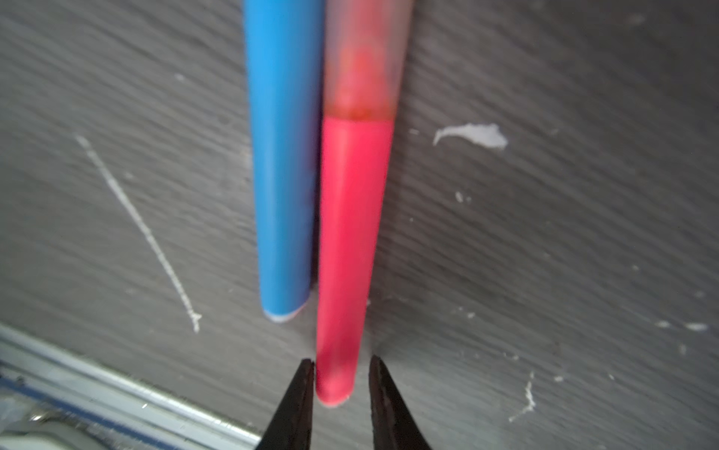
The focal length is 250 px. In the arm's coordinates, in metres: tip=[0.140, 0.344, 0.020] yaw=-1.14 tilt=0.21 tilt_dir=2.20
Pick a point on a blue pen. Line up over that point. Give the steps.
Blue pen: at (283, 24)
Going straight down, the gripper lands at: (341, 371)
Gap right in the image ≈ -0.009 m
Gap up in the image ≈ 0.096 m
Image right, in the arm's axes = (cos(yaw), sin(yaw)) = (cos(-1.14), sin(-1.14)) = (0.418, -0.909)
Image up, in the arm's axes = (-sin(yaw), cos(yaw)) = (0.909, 0.418)
Move = gap right × image right + gap up × image up = -0.009 × (0.418, -0.909) + 0.096 × (0.909, 0.418) = (0.084, 0.048) m
New position = tip + move = (0.140, 0.344) + (0.084, 0.048) = (0.224, 0.392) m
Distance to move = √(0.084² + 0.048²) = 0.097 m
Lined up already (within 0.02 m)? 0.097 ≥ 0.02, so no
